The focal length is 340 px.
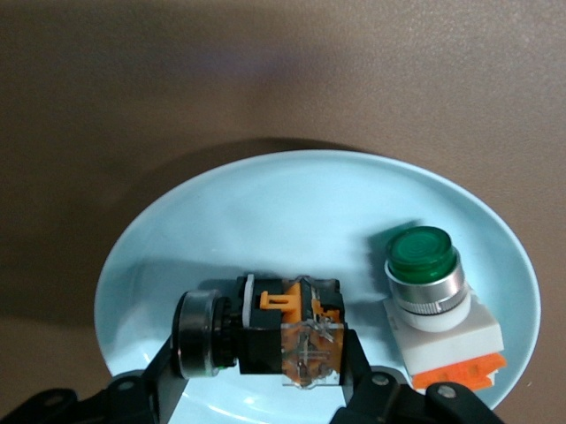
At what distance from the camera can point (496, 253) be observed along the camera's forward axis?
13.1 cm

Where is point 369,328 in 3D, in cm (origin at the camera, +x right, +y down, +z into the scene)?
(3.9, 5.3, 16.1)

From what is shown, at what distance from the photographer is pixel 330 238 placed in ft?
0.454

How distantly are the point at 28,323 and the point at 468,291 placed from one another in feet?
0.666

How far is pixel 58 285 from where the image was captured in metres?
0.157

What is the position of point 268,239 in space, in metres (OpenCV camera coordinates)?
(-0.007, 0.010, 0.139)

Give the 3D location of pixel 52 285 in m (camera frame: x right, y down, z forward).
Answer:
(-0.108, 0.032, 0.157)

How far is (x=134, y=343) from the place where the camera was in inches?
6.27

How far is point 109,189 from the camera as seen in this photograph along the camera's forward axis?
134 mm

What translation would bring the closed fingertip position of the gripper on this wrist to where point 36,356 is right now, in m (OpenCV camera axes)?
(-0.122, 0.012, 0.016)

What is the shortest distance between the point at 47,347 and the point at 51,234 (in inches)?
2.88

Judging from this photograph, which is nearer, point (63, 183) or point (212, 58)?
point (212, 58)

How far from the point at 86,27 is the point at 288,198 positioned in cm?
8.6

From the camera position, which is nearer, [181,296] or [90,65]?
[90,65]

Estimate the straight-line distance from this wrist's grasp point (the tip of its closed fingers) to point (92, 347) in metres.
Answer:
0.091

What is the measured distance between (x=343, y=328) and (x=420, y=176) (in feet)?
0.209

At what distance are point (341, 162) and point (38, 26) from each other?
10.7cm

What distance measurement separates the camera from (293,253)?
142 mm

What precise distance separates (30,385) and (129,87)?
0.183 metres

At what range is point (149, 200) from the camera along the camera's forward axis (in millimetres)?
136

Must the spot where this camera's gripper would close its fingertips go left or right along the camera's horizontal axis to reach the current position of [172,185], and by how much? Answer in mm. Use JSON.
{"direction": "left", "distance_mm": 33}

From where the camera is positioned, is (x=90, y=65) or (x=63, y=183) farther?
(x=63, y=183)

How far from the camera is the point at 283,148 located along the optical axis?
125 mm

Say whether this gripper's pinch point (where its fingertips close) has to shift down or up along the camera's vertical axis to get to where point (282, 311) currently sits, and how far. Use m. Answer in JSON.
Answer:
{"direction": "up", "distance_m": 0.025}

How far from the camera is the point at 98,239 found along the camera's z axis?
0.145 metres
